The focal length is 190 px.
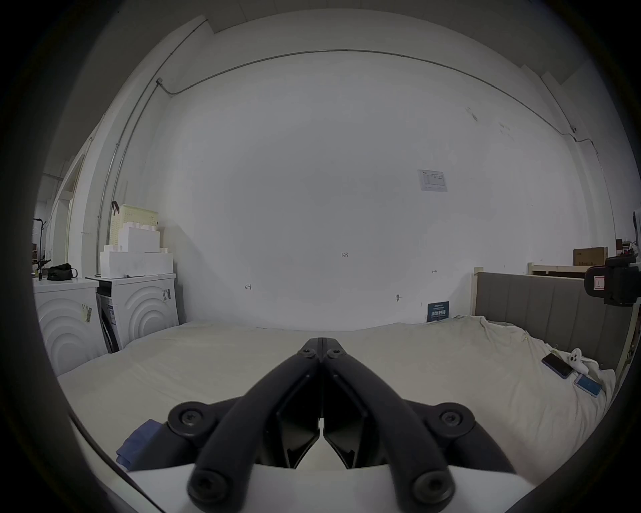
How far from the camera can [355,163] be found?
1.167 meters

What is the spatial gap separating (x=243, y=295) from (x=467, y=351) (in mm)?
1319

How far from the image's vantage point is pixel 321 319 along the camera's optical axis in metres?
1.157

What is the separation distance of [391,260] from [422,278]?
250 mm

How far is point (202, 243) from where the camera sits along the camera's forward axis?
4.085ft

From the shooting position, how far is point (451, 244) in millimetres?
1106

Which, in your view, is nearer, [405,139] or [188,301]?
[405,139]

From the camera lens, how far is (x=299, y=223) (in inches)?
46.78

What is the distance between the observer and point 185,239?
49.64 inches

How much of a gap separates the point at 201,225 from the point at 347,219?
1087mm

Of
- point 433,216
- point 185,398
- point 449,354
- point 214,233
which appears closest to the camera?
point 185,398

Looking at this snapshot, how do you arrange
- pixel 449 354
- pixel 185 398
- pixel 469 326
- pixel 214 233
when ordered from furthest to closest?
1. pixel 214 233
2. pixel 469 326
3. pixel 449 354
4. pixel 185 398

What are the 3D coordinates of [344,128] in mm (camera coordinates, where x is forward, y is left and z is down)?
(1175, -170, -940)

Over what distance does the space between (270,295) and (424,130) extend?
1.690 metres

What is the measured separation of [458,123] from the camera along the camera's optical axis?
1.101m

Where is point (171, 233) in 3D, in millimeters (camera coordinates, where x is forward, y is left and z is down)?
(1277, 1274, -203)

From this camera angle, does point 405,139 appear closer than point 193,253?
Yes

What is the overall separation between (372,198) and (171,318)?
1.632 m

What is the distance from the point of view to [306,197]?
1188mm

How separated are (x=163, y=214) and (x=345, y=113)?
1.760 m

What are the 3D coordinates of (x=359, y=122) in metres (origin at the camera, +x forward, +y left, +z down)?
(1.168, -0.284, -1.012)

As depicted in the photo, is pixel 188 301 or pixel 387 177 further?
pixel 188 301

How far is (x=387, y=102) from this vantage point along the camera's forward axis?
3.780ft
